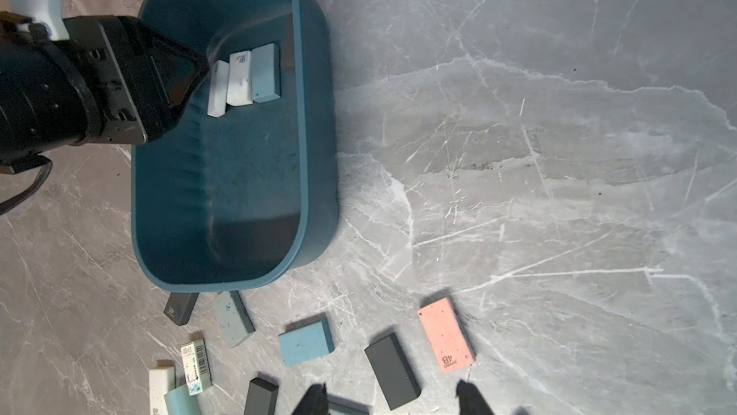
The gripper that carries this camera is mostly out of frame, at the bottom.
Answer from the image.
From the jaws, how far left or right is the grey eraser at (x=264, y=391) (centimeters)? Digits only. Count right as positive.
-11.0
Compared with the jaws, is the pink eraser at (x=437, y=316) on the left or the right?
right
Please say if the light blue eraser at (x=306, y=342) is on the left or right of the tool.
left
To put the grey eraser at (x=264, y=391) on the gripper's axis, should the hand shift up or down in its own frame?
down
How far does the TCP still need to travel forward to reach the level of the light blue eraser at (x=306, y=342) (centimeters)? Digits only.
13.3
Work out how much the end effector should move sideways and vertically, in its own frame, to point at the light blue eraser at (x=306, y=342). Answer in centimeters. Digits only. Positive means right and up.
[-7.1, -11.8]
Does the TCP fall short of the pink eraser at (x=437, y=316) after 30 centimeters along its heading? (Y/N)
N
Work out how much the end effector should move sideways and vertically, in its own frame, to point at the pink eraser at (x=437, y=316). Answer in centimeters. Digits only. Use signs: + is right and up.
[3.0, -7.7]
